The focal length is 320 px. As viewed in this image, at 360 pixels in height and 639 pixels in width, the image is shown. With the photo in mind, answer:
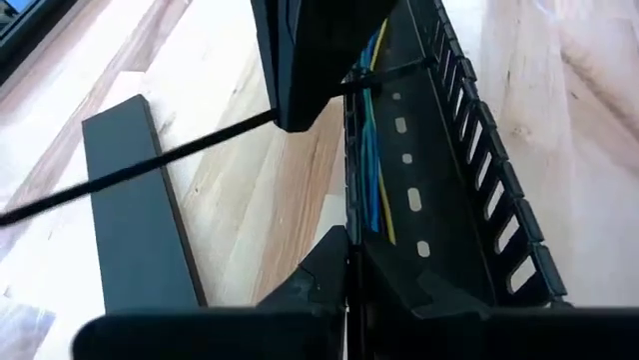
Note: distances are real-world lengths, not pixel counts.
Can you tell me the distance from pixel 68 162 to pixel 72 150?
0.011 meters

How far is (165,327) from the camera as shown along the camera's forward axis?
1.37 inches

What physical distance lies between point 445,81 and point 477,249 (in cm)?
9.5

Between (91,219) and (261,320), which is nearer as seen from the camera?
(261,320)

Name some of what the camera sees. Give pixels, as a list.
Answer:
- thin black zip tie [150, 164]

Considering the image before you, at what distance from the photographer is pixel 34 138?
0.265 metres

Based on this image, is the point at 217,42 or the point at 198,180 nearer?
the point at 198,180

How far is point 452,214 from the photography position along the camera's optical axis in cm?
15.5

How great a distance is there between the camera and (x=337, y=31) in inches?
4.56

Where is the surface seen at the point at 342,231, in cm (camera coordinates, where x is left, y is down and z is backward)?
(-0.6, 1.5, -10.0)

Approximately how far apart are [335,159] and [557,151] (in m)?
0.134

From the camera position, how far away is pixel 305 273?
0.071 metres

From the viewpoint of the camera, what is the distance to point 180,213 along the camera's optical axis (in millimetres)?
211

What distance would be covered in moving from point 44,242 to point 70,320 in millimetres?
63

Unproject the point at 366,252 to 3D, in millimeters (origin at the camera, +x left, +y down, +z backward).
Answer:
(-12, 18, -84)

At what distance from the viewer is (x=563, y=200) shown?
178 millimetres

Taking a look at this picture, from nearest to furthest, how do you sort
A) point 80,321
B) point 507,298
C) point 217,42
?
point 507,298
point 80,321
point 217,42

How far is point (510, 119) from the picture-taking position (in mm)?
207
